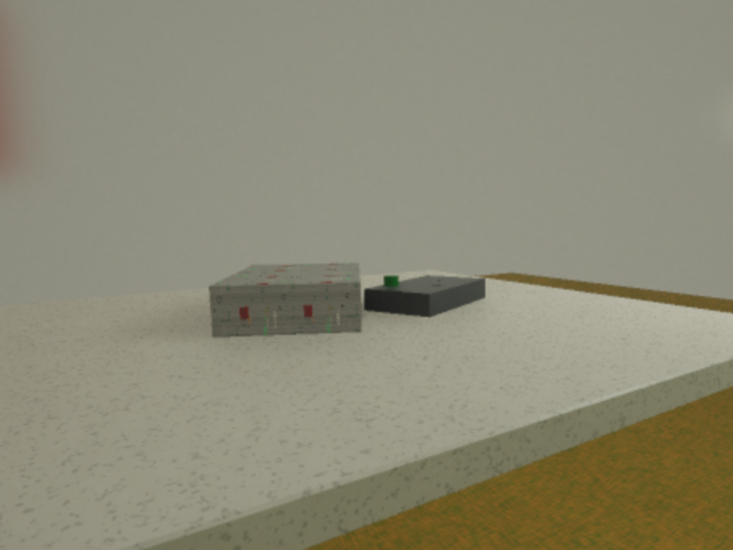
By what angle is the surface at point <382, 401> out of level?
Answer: Approx. 0 deg
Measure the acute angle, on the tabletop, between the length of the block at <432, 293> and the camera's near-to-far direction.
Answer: Approx. 36 deg
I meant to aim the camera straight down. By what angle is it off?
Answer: Approx. 83 deg
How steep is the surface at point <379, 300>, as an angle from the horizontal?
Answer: Approx. 90 deg
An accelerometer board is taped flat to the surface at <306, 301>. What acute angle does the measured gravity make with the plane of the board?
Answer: Approx. 0 deg
